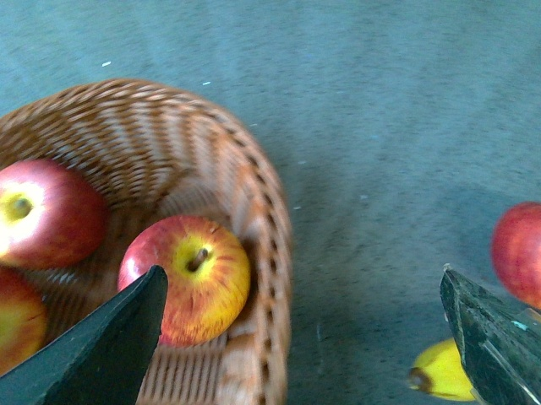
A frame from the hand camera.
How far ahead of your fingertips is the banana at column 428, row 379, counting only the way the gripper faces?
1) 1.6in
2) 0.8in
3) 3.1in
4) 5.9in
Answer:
1)
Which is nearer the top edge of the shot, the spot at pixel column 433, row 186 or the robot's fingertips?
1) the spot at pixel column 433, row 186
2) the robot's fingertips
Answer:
1)
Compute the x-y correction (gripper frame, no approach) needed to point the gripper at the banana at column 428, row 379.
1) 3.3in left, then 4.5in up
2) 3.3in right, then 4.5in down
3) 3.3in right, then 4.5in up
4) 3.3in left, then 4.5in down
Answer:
2)
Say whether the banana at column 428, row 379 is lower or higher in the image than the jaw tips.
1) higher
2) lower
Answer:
2)
